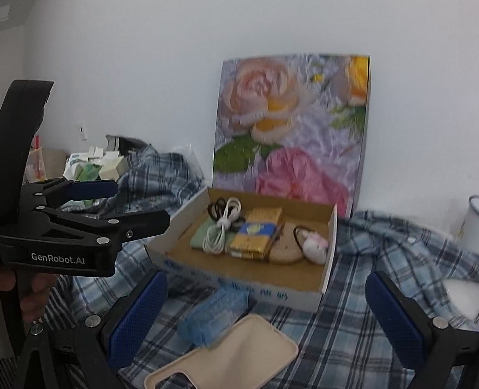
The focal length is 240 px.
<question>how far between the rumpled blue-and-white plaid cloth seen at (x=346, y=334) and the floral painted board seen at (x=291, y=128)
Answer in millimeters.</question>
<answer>336 millimeters</answer>
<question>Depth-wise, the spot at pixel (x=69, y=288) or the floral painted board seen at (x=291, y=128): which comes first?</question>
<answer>the spot at pixel (x=69, y=288)</answer>
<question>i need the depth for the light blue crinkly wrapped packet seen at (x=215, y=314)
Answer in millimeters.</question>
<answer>210 millimeters</answer>
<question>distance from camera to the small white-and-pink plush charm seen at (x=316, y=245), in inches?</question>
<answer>11.4 inches</answer>
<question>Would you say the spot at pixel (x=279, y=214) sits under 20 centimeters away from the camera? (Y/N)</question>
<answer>N</answer>
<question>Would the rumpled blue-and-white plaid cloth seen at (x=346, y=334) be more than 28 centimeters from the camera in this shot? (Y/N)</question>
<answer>N</answer>
